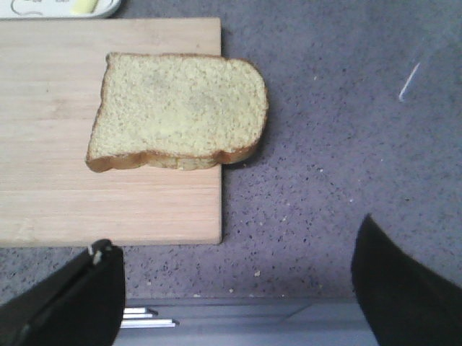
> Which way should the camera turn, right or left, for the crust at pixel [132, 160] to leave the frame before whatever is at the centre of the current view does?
Right
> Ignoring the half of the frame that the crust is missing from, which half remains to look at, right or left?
Left
